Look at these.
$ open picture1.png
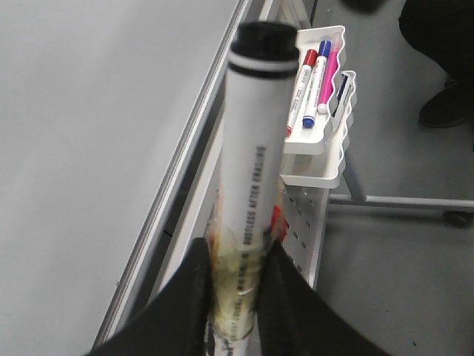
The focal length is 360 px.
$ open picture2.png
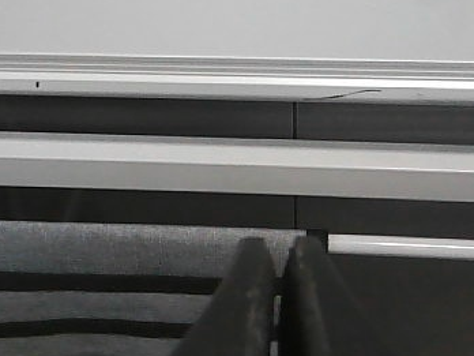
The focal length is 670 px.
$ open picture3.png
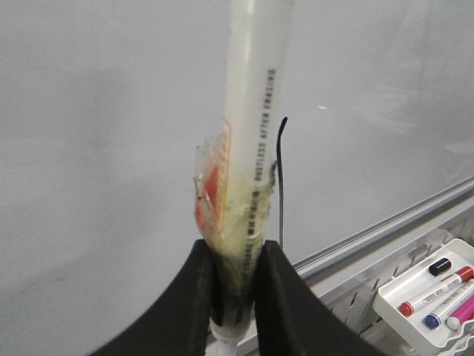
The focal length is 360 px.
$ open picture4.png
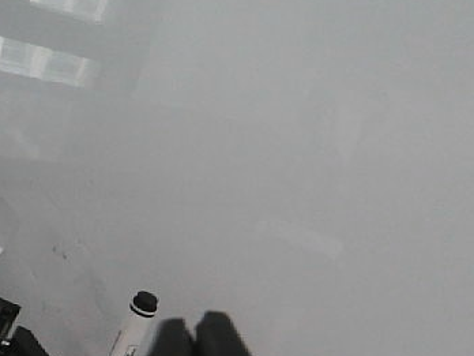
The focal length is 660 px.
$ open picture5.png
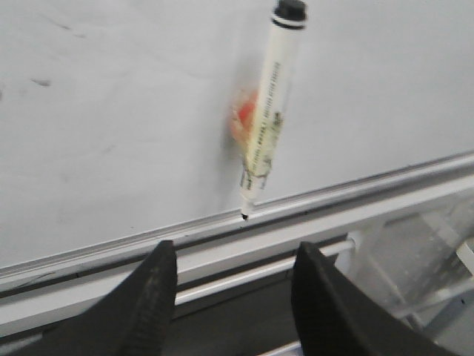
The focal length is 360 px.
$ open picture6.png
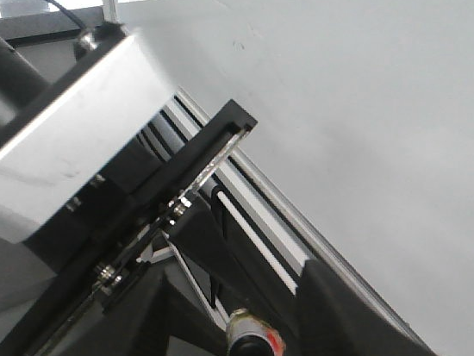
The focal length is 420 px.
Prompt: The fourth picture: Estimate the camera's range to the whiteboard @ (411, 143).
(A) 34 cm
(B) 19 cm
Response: A

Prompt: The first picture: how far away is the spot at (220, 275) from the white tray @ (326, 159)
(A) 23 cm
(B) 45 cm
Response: B

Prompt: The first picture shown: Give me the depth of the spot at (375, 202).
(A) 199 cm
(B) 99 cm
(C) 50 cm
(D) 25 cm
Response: B

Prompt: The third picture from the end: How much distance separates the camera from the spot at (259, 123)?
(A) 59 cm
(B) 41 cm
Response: B

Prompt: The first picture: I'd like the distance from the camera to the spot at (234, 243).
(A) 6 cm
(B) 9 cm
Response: B

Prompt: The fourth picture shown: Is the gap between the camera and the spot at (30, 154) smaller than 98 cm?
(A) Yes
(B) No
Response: A

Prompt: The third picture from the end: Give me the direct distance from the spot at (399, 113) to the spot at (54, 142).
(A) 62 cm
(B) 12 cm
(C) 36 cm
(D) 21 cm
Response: C

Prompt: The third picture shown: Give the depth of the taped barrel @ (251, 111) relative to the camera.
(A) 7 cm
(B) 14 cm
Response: A

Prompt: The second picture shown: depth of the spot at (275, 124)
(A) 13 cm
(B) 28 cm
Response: B

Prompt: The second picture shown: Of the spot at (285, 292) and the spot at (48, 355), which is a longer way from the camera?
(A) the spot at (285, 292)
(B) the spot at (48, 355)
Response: B

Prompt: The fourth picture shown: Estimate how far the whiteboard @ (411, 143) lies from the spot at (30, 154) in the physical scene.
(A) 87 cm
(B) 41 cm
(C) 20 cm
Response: B

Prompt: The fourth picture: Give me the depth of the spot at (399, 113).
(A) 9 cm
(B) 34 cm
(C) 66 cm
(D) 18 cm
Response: B

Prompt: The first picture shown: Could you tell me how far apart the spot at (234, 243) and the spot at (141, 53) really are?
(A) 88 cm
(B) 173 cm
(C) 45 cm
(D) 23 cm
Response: D

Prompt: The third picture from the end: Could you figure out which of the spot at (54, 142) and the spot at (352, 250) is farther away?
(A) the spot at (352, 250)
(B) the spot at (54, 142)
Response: B

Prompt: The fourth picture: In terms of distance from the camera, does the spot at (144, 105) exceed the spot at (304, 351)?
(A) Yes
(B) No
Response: A

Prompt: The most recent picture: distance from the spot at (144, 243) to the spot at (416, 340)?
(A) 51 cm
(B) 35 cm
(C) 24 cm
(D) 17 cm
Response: C

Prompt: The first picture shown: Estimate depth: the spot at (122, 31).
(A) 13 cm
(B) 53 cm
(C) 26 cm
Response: C

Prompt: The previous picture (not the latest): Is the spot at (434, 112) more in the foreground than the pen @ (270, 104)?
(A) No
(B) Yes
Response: A

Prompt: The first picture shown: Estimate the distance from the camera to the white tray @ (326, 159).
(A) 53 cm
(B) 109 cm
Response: A

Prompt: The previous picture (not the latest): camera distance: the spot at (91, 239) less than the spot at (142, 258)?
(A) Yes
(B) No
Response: A

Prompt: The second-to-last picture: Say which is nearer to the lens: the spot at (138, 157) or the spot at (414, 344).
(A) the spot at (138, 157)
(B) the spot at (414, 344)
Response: B

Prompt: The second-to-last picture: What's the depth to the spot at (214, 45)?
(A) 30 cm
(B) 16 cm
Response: B

